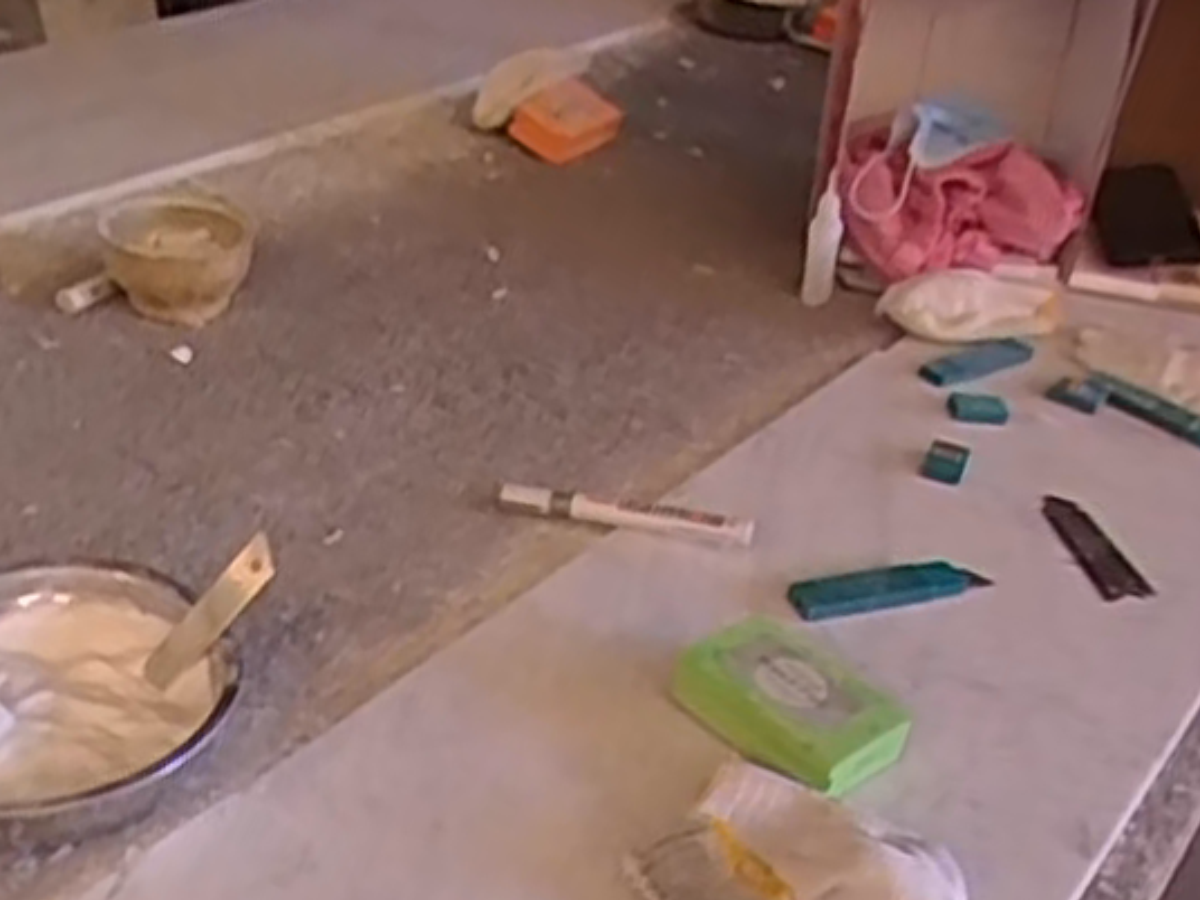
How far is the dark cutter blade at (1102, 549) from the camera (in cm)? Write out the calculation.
Edge pixels: (1047, 494), (1137, 598)
Actual size ≈ 8.0 cm
Size in pixels = √((1137 − 1047)² + (598 − 494)²) = 138 px
Focal length ≈ 1490 px
Depth = focal length × actual size ÷ size in pixels = 1490 × 8.0 ÷ 138 = 86.4 cm
